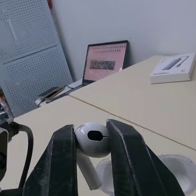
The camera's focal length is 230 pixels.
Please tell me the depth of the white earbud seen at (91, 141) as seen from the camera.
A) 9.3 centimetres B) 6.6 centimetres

A) 9.3 centimetres

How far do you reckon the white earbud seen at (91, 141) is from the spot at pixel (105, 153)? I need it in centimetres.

0.8 centimetres.

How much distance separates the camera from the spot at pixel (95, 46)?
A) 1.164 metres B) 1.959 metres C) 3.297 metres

A) 1.164 metres

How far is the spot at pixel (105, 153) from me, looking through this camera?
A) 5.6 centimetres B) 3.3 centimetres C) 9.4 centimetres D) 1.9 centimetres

C) 9.4 centimetres

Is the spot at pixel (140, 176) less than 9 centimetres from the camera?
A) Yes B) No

A) Yes

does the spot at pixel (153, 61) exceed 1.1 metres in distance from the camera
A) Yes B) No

B) No

